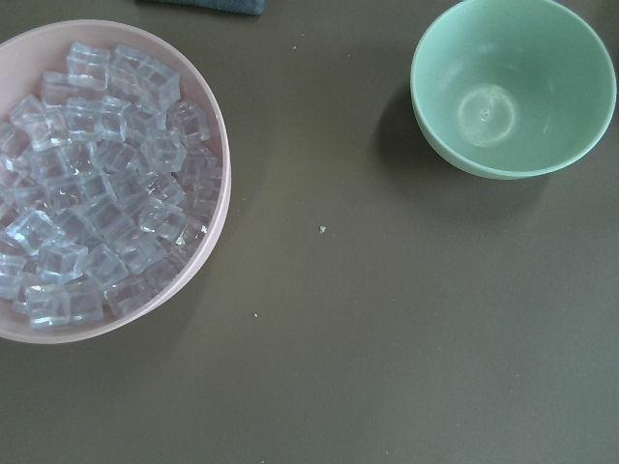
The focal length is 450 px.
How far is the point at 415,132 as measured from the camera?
1.170 feet

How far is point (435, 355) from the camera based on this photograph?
12.78 inches

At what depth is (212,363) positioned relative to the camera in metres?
0.333

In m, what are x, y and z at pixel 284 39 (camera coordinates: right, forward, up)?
(-0.022, 0.379, 0.163)

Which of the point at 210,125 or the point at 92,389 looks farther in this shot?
the point at 92,389

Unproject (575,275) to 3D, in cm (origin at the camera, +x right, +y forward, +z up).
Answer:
(19.5, 32.9, -3.4)

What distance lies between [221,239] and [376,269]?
0.403ft

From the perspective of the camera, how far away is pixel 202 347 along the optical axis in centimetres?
33.5

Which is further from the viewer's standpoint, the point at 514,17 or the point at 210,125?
the point at 514,17

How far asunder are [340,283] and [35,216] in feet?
0.704

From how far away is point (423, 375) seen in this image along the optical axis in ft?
1.058

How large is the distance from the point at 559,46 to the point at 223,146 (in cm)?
25.0

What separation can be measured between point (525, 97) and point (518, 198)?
0.078 meters

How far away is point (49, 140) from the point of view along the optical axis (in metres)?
0.314

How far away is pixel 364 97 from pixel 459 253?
0.147 metres

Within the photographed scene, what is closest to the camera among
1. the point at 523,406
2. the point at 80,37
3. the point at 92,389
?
the point at 80,37

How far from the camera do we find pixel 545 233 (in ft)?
1.103

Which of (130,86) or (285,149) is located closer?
(130,86)

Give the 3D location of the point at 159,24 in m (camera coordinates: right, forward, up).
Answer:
(-0.132, 0.390, 0.180)

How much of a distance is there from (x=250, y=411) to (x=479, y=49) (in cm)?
32.0

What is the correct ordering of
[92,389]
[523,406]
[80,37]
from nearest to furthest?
[80,37] → [523,406] → [92,389]

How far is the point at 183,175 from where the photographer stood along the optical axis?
1.022 feet

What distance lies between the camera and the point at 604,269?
32.9 centimetres
